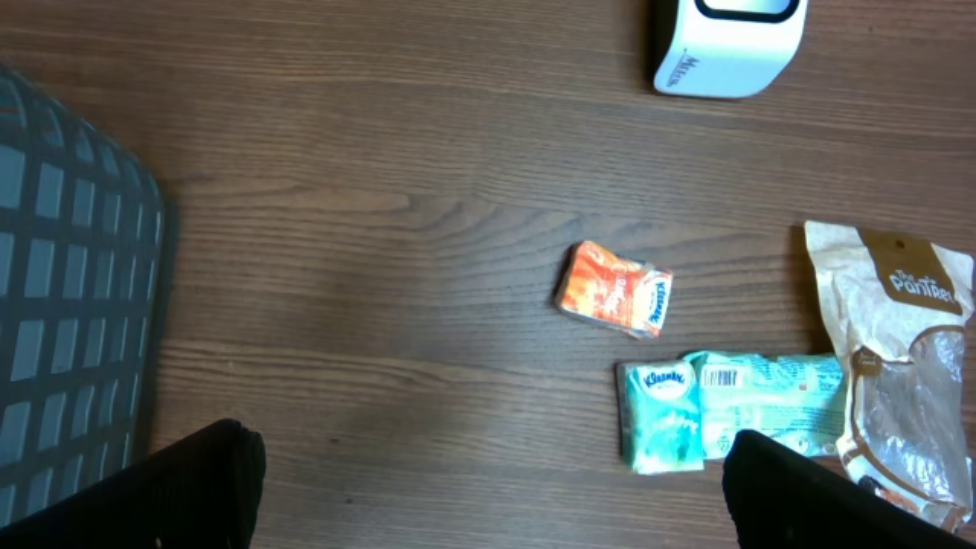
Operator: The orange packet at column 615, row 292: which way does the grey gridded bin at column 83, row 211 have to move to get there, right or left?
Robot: right
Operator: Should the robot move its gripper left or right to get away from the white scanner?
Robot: left
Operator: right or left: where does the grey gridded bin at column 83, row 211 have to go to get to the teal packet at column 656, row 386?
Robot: right
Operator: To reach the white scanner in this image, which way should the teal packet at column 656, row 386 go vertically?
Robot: up
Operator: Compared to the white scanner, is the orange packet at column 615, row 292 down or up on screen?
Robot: down
